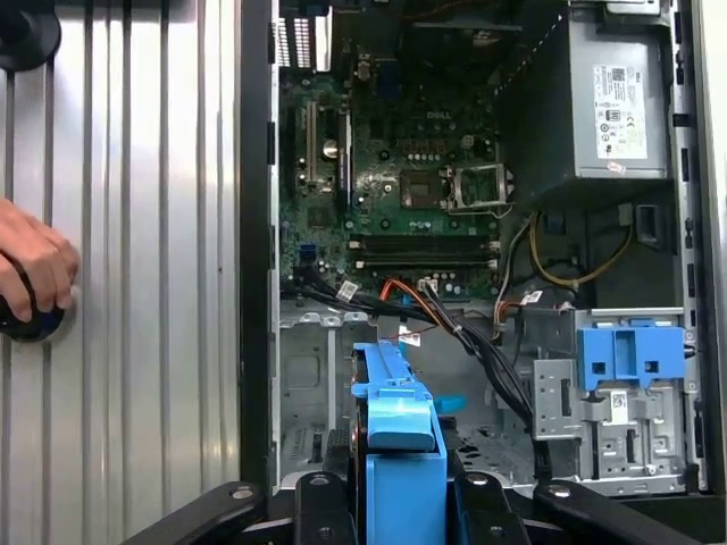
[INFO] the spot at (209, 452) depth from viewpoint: 473mm
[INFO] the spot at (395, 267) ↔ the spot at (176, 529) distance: 394mm
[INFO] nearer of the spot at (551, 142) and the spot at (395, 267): the spot at (551, 142)
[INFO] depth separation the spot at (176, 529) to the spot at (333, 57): 366mm
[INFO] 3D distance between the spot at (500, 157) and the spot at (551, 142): 104mm
